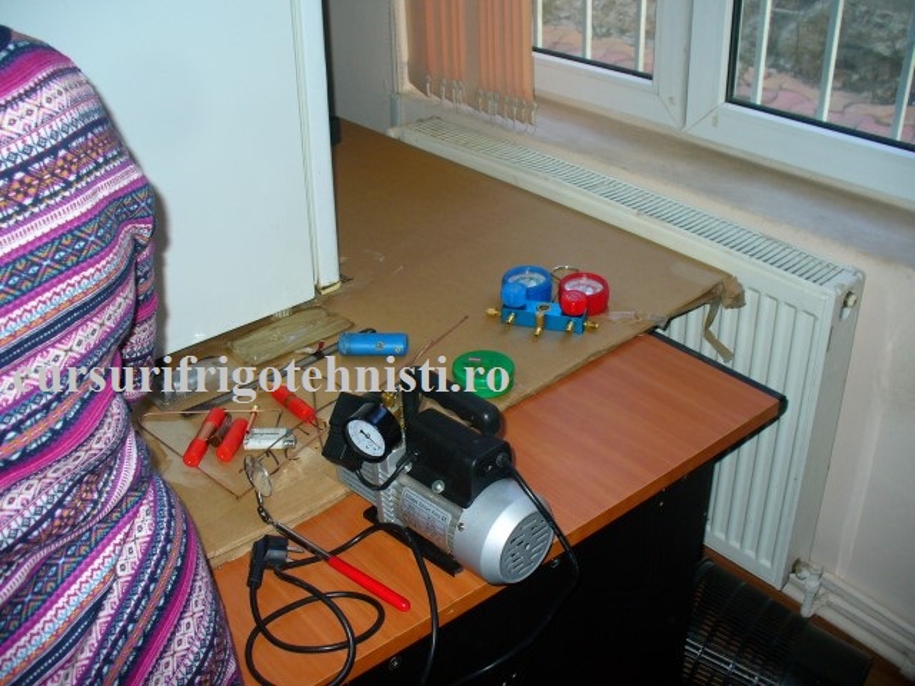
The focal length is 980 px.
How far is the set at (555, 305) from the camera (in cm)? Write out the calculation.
Edges: (488, 308), (604, 313)
Physical span across the view: about 17.6 cm
Span in the image = sqrt((604 - 488)^2 + (313 - 308)^2) = 116 px
Distance from the camera = focal length * physical span / span in the image = 980 * 17.6 / 116 = 148.7 cm
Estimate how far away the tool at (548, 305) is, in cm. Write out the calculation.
Edges: (488, 309), (605, 312)
Physical span across the view: about 17.9 cm
Span in the image = sqrt((605 - 488)^2 + (312 - 309)^2) = 117 px
Distance from the camera = focal length * physical span / span in the image = 980 * 17.9 / 117 = 149.9 cm
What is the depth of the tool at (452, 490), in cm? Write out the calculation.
Edges: (333, 407), (554, 538)
Physical span across the view: about 27.5 cm
Span in the image = sqrt((554 - 333)^2 + (538 - 407)^2) = 257 px
Distance from the camera = focal length * physical span / span in the image = 980 * 27.5 / 257 = 104.9 cm
